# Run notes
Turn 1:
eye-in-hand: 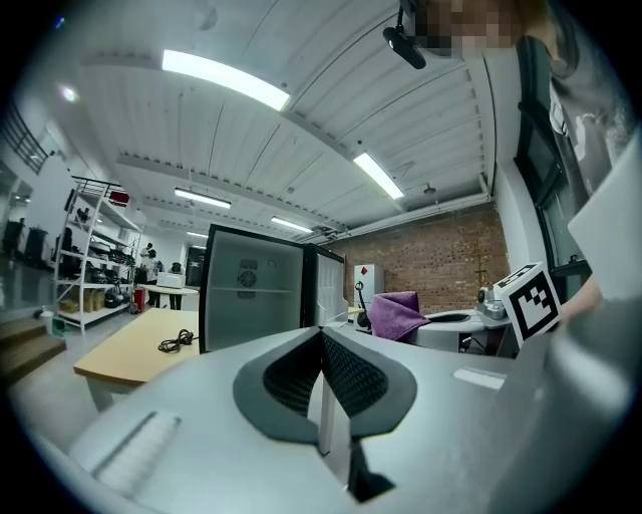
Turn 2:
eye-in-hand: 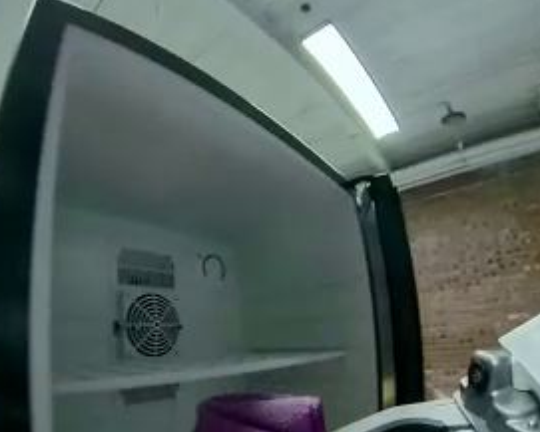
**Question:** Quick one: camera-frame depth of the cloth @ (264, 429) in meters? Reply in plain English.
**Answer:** 0.12 m, roughly.

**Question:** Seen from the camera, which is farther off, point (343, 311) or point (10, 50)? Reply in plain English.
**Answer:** I'd go with point (10, 50).

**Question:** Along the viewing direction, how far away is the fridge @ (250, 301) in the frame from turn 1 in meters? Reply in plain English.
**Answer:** Looks like 0.69 m.

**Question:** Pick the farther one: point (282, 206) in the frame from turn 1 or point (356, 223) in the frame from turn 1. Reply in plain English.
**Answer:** point (356, 223) in the frame from turn 1

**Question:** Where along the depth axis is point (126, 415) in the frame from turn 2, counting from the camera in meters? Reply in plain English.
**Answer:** 0.26 m or so.

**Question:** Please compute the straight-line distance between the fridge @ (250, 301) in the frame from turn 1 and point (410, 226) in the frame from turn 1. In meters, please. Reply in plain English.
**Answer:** Looks like 3.61 m.

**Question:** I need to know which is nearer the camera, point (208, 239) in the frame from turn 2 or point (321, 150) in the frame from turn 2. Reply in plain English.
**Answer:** I'd say point (208, 239) in the frame from turn 2.

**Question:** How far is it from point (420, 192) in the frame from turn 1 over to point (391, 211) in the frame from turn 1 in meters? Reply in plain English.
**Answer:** Roughly 0.97 m.

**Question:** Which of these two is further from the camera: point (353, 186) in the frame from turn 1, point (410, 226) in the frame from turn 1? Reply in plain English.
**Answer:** My answer is point (410, 226) in the frame from turn 1.

